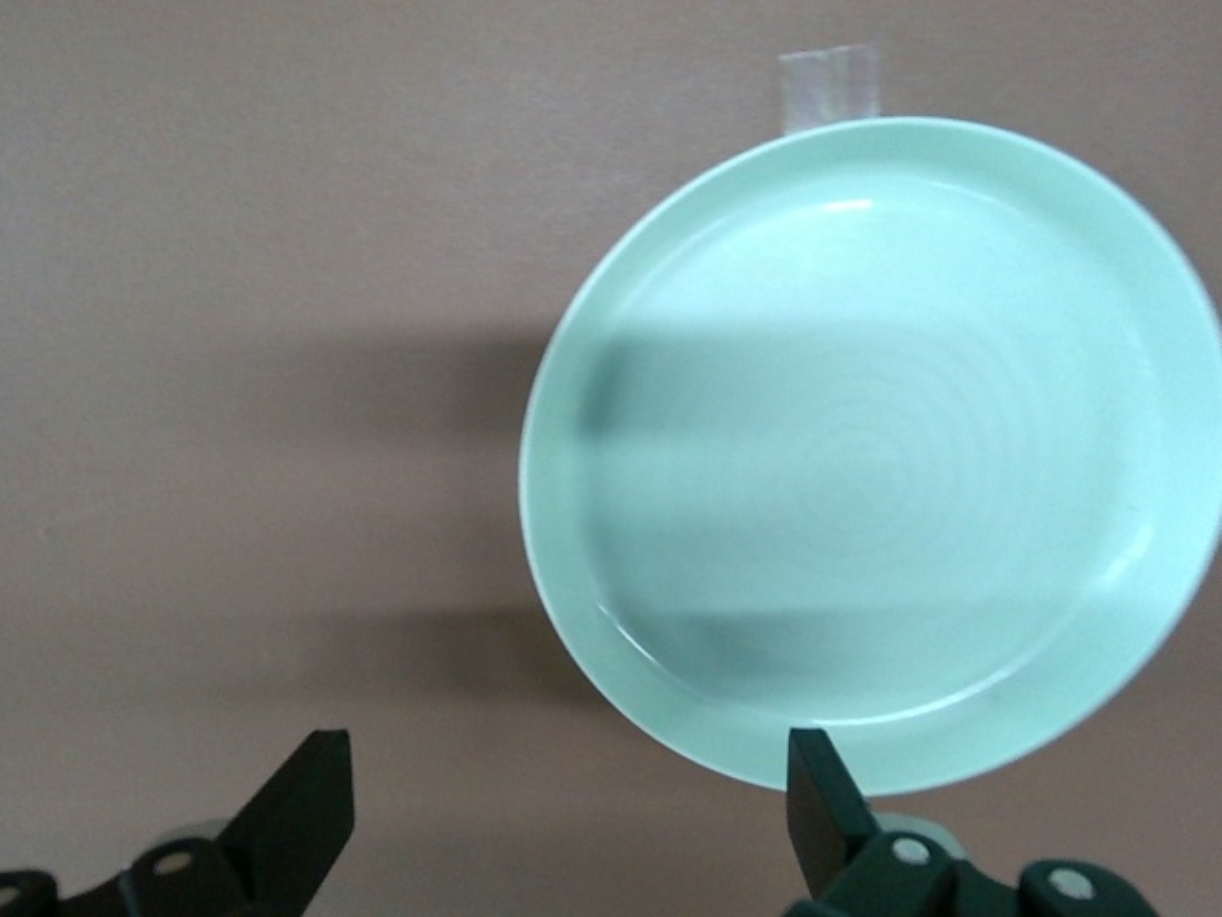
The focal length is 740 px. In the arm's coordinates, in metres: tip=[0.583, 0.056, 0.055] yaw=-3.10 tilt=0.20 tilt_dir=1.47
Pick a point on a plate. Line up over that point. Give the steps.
Plate: at (871, 438)
Spot straight below the gripper: (585, 637)
Error right in the picture ~ 0.080 m
Error up in the picture ~ 0.055 m
Picture right, in the arm's axes = (cos(yaw), sin(yaw)) = (cos(-3.10), sin(-3.10)) = (-0.999, -0.042)
Picture up, in the arm's axes = (-sin(yaw), cos(yaw)) = (0.042, -0.999)
Move = error right * picture right + error up * picture up = 0.080 * (-0.999, -0.042) + 0.055 * (0.042, -0.999) = (-0.078, -0.058) m
Target = tip + move = (0.583, 0.056) + (-0.078, -0.058) = (0.505, -0.002) m
Distance to move = sqrt((-0.078)**2 + (-0.058)**2) = 0.097 m
Lined up already (within 0.02 m)? 0.097 >= 0.02, so no
